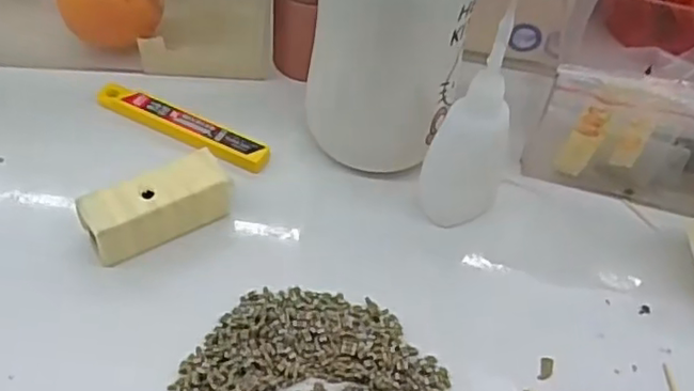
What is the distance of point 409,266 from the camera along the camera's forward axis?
329 mm

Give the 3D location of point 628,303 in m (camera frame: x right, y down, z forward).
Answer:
(0.134, 0.052, 0.325)

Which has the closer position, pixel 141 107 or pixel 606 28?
pixel 141 107

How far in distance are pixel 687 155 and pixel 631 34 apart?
5.58 inches

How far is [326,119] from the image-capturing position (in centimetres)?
35.6

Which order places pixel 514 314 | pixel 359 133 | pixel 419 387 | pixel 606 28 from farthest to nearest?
pixel 606 28 > pixel 359 133 > pixel 514 314 > pixel 419 387

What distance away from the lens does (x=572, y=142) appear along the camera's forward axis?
35.8 cm

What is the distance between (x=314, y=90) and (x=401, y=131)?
0.05m

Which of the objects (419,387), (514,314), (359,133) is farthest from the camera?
(359,133)

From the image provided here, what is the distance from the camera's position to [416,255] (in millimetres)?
334

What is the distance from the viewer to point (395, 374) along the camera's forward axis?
11.15 inches

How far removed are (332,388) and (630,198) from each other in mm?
200

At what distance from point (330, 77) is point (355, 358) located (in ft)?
0.46

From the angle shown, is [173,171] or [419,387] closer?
[419,387]

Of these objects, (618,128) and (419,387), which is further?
(618,128)

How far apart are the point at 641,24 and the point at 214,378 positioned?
352 millimetres

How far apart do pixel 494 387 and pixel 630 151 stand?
0.14 meters

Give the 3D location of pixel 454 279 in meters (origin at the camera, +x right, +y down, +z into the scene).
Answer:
(0.051, 0.040, 0.324)

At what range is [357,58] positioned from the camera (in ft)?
1.07

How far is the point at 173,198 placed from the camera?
0.31 m

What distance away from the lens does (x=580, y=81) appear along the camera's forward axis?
12.73 inches

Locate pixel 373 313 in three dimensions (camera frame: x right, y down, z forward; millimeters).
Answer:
(12, 53, 305)

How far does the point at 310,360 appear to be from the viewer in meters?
0.28
